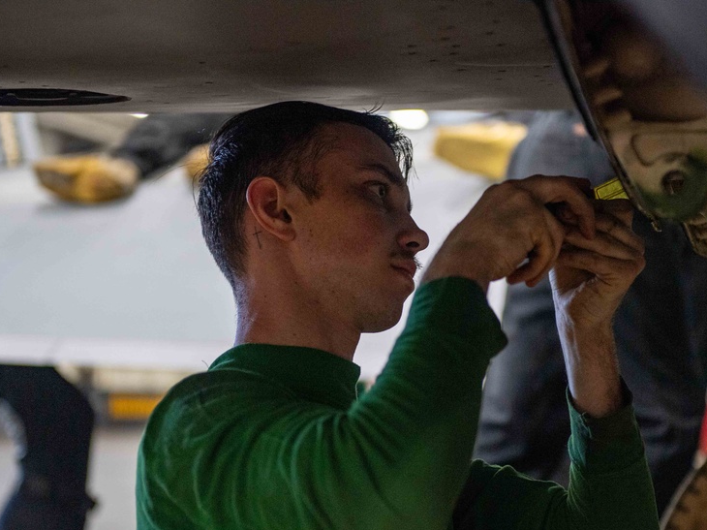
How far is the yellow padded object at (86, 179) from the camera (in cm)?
363.1
